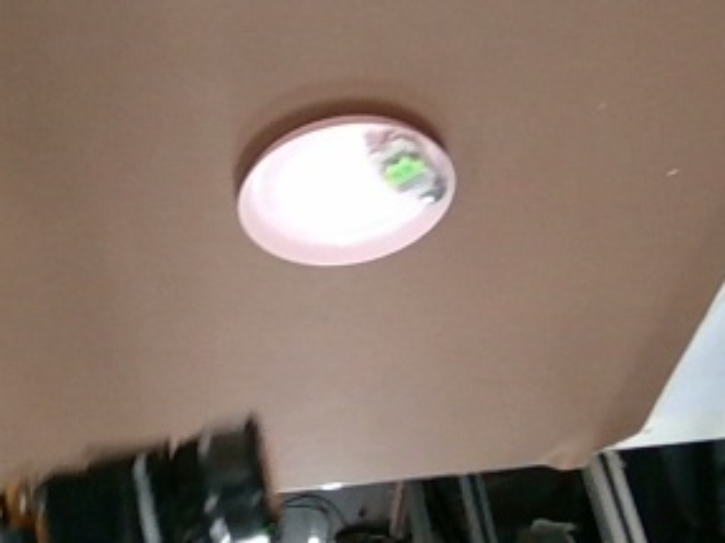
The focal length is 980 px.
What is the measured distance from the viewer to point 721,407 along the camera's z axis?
1.347 metres

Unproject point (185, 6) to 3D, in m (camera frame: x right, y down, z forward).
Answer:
(-0.123, -0.185, 0.666)

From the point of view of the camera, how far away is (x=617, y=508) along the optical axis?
134.6cm

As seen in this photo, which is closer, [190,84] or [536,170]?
[190,84]

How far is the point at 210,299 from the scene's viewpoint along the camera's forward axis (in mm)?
960

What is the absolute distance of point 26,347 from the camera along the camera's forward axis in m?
0.979

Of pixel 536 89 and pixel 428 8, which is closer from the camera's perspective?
pixel 428 8

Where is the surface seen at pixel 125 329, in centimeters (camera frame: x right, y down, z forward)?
(-24.1, 5.8, 98.0)

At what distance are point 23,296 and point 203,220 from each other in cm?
19.9

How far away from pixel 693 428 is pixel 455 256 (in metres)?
0.603

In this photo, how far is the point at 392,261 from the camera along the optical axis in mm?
953

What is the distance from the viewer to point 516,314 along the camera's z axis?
1.067 meters

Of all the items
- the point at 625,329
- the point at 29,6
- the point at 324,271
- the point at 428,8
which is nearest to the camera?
the point at 29,6

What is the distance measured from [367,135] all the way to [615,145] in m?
0.226

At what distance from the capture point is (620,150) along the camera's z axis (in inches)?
34.16

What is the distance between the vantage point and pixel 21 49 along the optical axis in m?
0.673

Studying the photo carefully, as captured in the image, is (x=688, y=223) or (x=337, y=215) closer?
(x=337, y=215)

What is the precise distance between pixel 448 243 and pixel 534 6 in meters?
0.285

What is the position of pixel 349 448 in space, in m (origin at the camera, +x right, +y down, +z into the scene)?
(-0.019, 0.226, 1.278)

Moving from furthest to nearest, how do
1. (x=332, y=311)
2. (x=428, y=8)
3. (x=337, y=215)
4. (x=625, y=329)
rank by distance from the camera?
(x=625, y=329) → (x=332, y=311) → (x=337, y=215) → (x=428, y=8)

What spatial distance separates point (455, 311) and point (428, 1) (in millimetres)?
423

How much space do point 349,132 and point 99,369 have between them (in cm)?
42.9

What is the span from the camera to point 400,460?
132.8 cm
